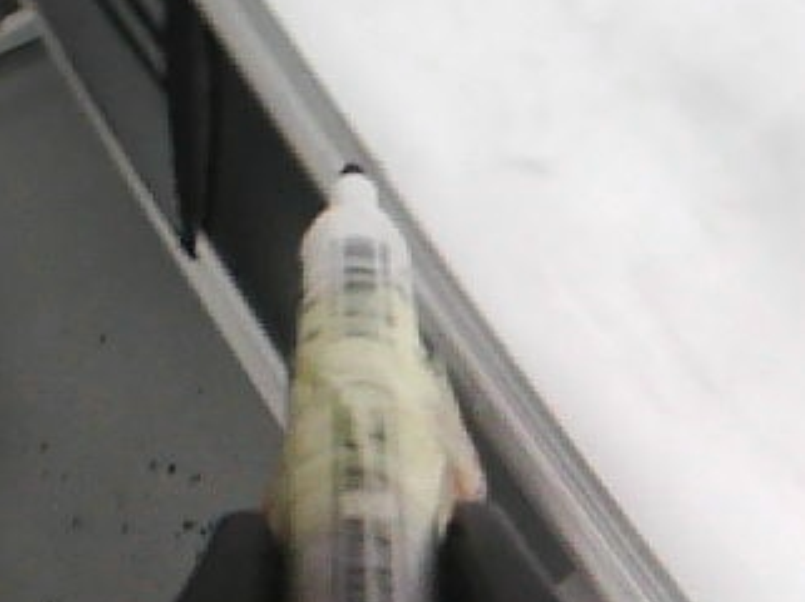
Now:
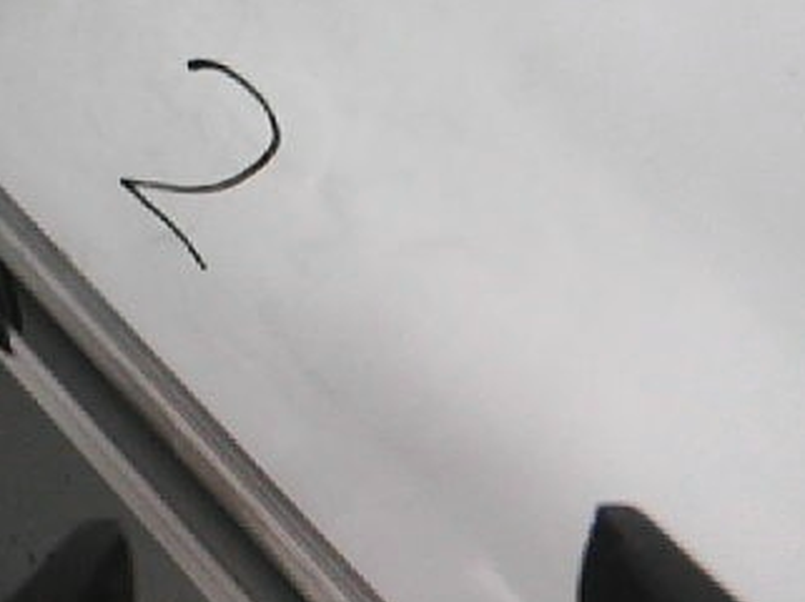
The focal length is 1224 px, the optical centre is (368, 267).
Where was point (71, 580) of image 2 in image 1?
on the gripper
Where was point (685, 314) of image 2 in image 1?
out of view
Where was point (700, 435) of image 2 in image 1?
out of view
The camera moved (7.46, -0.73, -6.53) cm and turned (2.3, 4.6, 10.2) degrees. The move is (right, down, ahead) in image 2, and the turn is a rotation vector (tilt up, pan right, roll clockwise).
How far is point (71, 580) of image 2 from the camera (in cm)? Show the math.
Match in image 1: it moves with the camera, so can't triangulate
Estimated depth: about 9.7 cm
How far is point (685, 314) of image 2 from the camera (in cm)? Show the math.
Match in image 1: out of view, so can't triangulate
Estimated depth: about 28.8 cm
